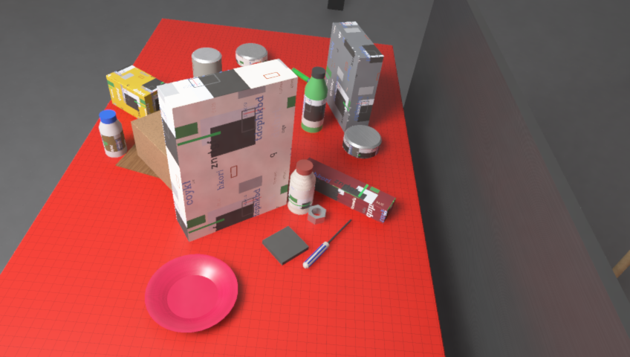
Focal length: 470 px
distance camera to the box at (351, 74) = 100.8 cm
distance camera to the screwdriver at (321, 250) = 82.6 cm
distance camera to point (456, 4) = 113.9 cm
distance camera to point (295, 178) = 84.9 cm
distance camera to point (532, 150) = 69.8 cm
distance camera to point (96, 258) = 78.0 cm
range to point (382, 89) = 125.4 cm
